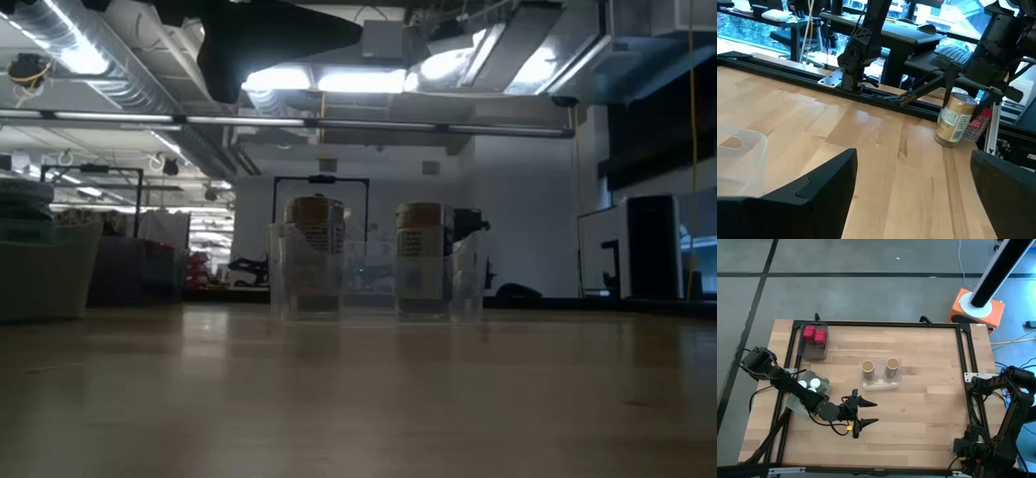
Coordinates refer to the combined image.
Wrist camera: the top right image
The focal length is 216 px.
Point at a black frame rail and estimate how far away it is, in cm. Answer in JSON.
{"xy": [873, 96], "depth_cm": 58.0}
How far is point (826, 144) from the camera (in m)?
0.398
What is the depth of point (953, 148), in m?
0.487
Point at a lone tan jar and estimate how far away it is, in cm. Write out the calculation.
Pixel: (957, 119)
Endpoints: (942, 145), (964, 94)
Apparent size = sqrt((964 - 942)^2 + (145 - 94)^2) = 56 px
Physical size ≈ 12.1 cm
Distance = focal length * physical size / apparent size = 216 * 12.1 / 56 = 46.7 cm
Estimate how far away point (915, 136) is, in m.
0.495
